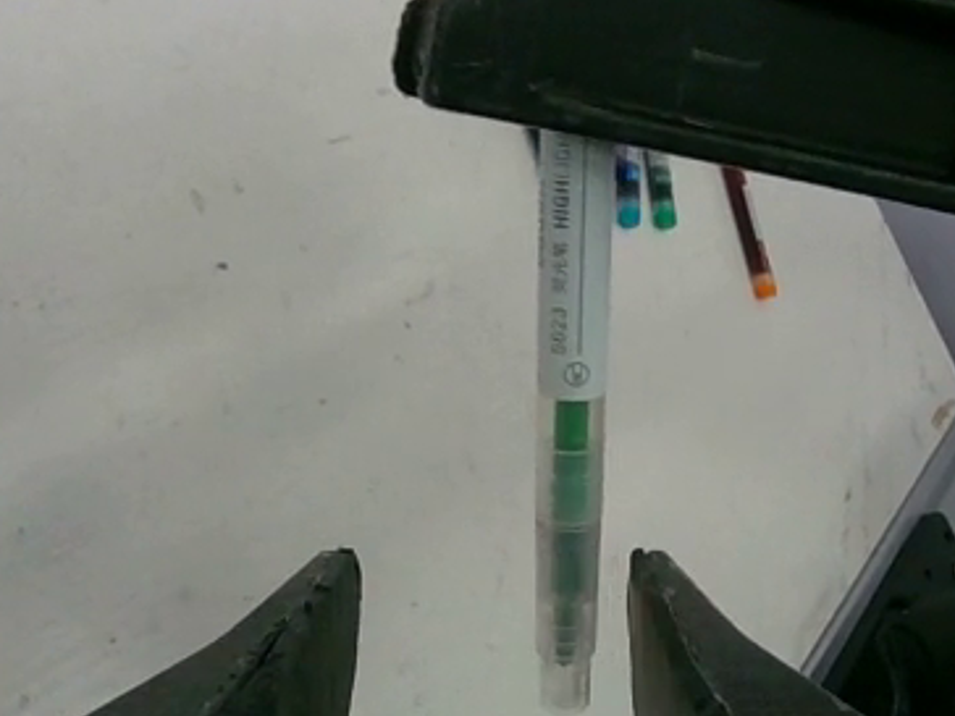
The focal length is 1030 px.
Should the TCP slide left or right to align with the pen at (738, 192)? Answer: For the pen at (738, 192), it's right.
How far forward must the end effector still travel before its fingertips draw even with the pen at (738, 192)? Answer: About 34.0 centimeters.
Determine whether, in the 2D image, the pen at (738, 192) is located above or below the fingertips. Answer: The pen at (738, 192) appears above the fingertips in the 2D image.
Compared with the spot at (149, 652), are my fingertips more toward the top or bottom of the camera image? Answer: The fingertips are closer to the top edge than the spot at (149, 652).
